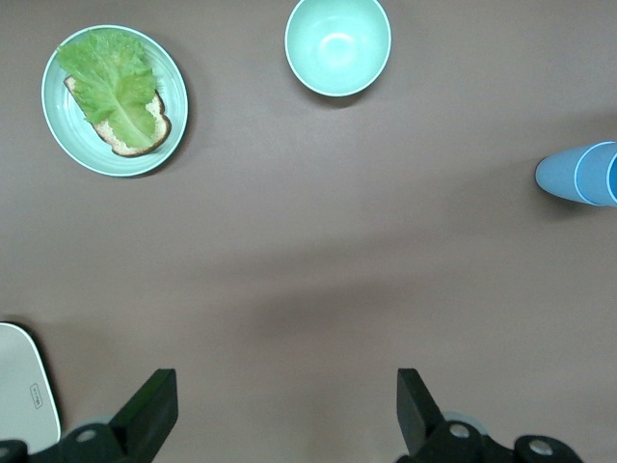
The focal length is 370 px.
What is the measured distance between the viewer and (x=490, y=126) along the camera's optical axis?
0.540 meters

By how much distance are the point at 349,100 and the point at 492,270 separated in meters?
0.337

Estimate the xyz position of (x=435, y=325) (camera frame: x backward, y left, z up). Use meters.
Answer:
(-0.592, -0.196, -0.143)

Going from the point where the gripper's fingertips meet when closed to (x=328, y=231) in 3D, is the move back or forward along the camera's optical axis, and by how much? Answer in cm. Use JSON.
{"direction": "forward", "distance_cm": 40.1}

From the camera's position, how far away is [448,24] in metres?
0.515

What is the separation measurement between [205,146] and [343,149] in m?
0.201

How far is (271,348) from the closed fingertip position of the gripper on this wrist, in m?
0.453

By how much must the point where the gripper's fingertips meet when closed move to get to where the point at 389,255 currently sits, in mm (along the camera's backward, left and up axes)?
(-408, -130, 33)

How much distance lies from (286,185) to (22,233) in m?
0.411

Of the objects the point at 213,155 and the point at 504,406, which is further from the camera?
the point at 504,406

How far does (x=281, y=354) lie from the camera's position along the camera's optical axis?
600mm

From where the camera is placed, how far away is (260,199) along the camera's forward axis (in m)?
0.557

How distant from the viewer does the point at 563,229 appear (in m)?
0.566

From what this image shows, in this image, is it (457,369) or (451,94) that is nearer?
(451,94)

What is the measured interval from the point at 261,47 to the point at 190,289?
1.222 feet

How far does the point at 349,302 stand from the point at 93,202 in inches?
16.41

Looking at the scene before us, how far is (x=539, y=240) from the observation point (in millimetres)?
569

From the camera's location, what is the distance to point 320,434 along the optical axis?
24.63 inches

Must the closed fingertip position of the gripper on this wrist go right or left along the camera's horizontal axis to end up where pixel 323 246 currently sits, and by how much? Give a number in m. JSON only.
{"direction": "right", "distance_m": 0.028}

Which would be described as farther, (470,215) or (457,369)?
(457,369)

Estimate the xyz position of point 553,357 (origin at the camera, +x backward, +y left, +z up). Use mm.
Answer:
(-602, -394, -198)

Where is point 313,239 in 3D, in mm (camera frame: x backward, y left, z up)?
(-568, -3, -6)

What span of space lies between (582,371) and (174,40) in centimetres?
81.1

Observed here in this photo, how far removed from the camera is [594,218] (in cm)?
56.3

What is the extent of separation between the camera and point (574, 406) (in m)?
0.617
